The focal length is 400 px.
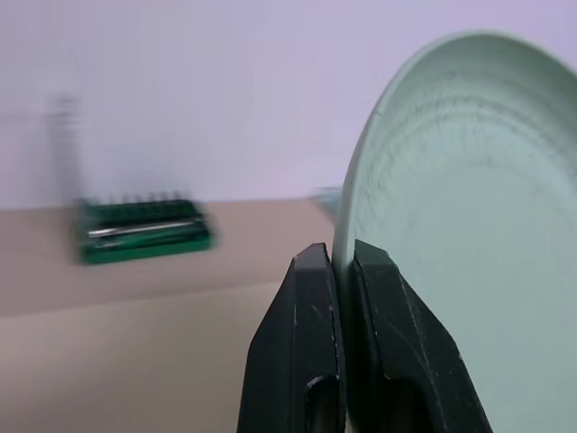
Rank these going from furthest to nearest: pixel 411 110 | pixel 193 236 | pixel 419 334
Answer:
1. pixel 193 236
2. pixel 411 110
3. pixel 419 334

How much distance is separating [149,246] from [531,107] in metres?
0.411

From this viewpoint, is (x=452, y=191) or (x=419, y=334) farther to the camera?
(x=452, y=191)

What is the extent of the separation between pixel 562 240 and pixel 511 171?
0.040 m

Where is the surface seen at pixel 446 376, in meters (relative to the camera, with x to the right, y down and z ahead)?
(0.024, 0.025, 0.060)

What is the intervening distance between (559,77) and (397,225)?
0.344ft

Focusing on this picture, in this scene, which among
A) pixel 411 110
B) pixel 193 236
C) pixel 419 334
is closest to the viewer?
pixel 419 334

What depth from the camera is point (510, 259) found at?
0.147 meters

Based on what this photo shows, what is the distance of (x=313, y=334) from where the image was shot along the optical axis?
6.4 centimetres

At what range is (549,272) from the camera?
0.520 feet

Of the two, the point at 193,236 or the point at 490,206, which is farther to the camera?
the point at 193,236

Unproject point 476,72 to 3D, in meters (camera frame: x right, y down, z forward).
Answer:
(0.073, -0.056, 0.152)

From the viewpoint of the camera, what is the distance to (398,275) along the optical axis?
0.246ft

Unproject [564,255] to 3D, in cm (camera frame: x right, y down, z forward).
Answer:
(11.9, 1.7, 16.7)

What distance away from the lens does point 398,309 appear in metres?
0.069

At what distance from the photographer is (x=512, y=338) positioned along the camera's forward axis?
0.135m

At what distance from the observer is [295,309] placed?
6.9cm

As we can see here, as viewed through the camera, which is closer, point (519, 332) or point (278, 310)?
point (278, 310)

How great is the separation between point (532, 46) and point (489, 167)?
63 mm

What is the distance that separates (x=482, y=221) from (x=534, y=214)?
0.036 meters

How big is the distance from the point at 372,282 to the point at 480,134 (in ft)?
0.367

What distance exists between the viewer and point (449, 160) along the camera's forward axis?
5.71 inches

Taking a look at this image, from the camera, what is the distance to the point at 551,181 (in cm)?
17.4
